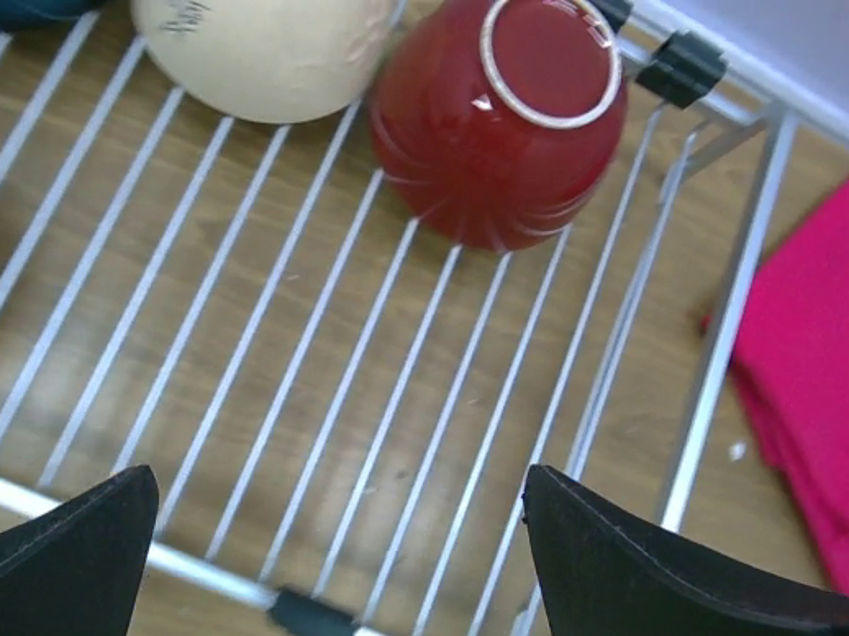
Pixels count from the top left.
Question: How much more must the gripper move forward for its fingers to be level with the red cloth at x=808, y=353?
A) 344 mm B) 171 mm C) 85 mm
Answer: B) 171 mm

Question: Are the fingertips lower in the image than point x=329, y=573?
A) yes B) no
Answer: B) no

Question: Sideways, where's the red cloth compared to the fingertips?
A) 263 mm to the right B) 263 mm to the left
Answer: A) 263 mm to the right

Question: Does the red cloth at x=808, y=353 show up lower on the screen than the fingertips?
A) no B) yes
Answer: A) no

